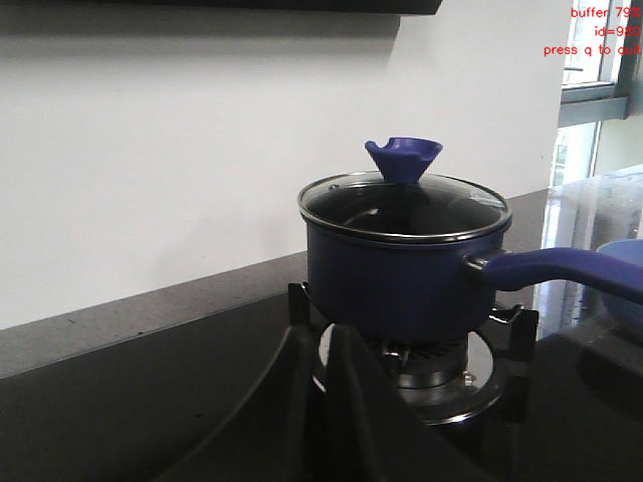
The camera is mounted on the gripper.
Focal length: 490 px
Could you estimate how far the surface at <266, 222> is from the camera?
634 millimetres
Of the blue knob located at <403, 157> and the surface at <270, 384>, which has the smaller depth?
the surface at <270, 384>
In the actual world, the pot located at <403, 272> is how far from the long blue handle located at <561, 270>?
97 millimetres
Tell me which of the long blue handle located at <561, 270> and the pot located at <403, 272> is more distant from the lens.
the pot
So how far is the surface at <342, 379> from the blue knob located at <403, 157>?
287 millimetres
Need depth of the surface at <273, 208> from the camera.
633 millimetres
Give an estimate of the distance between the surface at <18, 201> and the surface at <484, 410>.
452 millimetres
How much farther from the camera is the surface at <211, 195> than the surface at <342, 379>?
494 millimetres
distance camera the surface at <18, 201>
476 millimetres
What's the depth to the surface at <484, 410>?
377 millimetres
